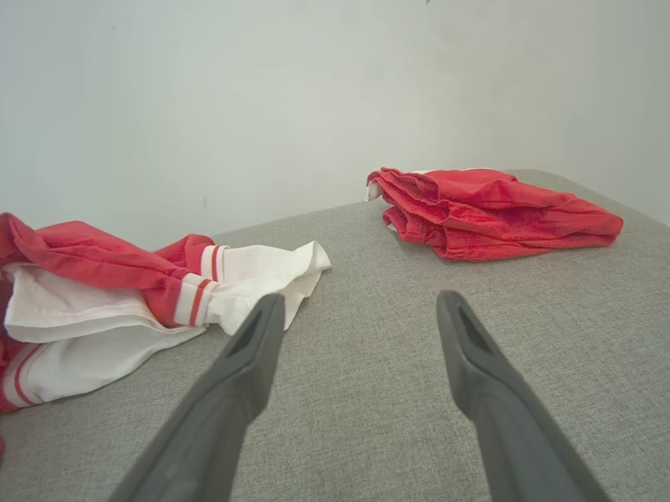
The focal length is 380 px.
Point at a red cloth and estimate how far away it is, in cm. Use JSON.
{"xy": [469, 212], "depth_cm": 28.5}
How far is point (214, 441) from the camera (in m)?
0.068
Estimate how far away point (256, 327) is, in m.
0.096
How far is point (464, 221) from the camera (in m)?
0.274
